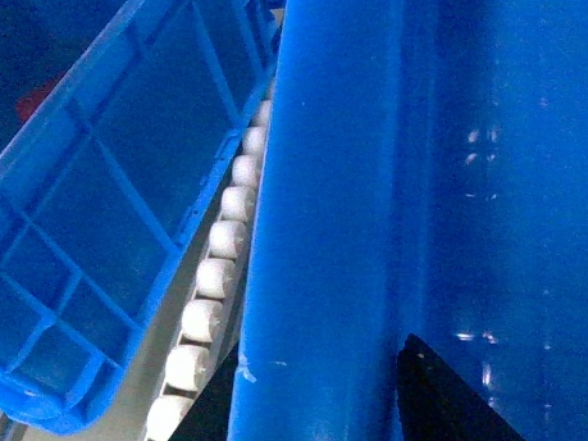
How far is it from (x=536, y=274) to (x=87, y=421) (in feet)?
0.88

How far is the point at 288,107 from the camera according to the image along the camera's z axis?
0.253ft

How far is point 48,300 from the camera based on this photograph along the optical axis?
11.02 inches

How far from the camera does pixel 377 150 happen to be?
7.6 centimetres

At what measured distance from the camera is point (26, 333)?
0.888 feet

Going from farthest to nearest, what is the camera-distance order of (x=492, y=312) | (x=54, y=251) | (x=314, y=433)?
(x=54, y=251), (x=492, y=312), (x=314, y=433)

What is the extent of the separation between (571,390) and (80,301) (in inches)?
10.16

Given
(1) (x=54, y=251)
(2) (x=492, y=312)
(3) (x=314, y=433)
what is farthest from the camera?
(1) (x=54, y=251)

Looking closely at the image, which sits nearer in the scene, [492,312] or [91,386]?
[492,312]

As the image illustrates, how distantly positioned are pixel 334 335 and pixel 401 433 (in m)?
0.03

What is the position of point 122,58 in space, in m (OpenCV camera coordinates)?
(-0.103, -0.097, 0.313)

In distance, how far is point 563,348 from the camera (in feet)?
0.64

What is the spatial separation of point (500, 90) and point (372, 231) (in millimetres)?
191

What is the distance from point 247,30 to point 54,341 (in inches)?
12.45

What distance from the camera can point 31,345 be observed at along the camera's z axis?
0.893 ft

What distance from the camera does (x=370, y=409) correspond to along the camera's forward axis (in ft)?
0.24

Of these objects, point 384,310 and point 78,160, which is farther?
point 78,160

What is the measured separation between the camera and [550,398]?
19.1 centimetres

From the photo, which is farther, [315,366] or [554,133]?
[554,133]

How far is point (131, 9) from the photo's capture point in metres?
0.32

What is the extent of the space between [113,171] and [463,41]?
0.691ft

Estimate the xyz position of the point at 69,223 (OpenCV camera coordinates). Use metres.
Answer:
(-0.126, 0.002, 0.288)

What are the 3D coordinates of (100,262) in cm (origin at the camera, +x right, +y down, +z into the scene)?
(-11.9, 2.6, 31.6)
